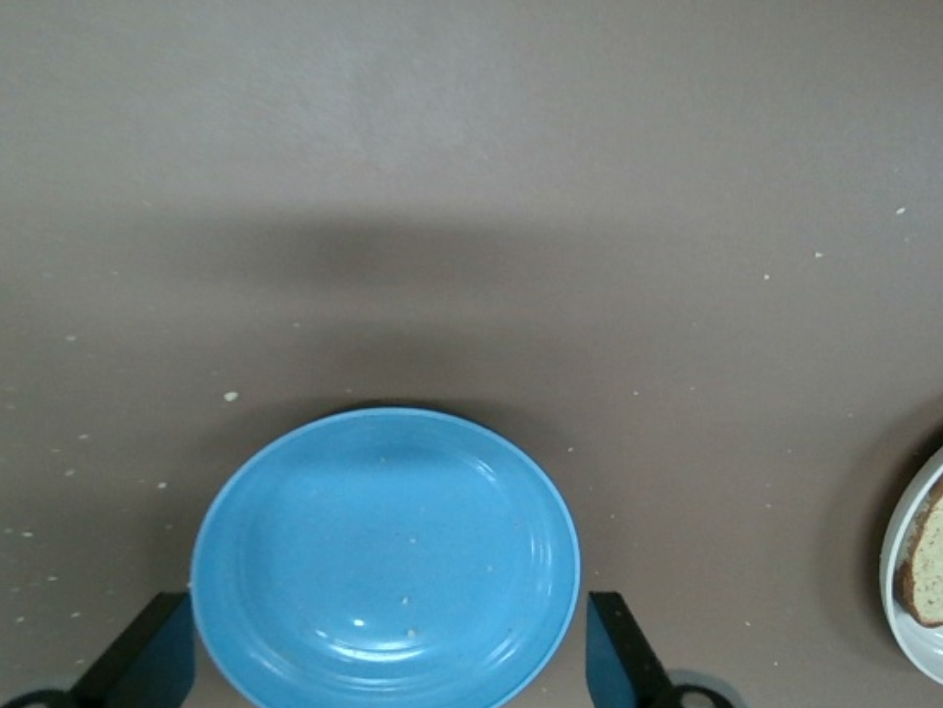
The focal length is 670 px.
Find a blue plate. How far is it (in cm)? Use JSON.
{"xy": [388, 562], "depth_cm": 36.0}
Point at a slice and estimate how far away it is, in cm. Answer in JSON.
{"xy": [938, 574], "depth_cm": 38.6}
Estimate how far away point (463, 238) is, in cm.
32.2
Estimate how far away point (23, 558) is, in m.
0.347
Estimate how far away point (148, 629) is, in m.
0.131
